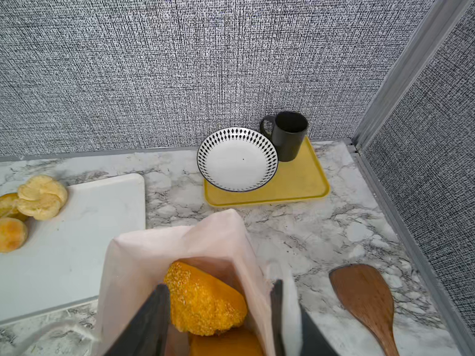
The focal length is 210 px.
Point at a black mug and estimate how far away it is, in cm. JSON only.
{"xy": [289, 134], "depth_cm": 50.0}
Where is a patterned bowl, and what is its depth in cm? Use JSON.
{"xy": [237, 159], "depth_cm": 57.9}
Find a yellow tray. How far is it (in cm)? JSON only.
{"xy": [298, 187], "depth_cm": 52.7}
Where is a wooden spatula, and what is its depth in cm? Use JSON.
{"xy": [366, 296], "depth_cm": 37.6}
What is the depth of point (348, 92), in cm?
54.7
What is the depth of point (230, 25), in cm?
42.2
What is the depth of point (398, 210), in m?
0.541
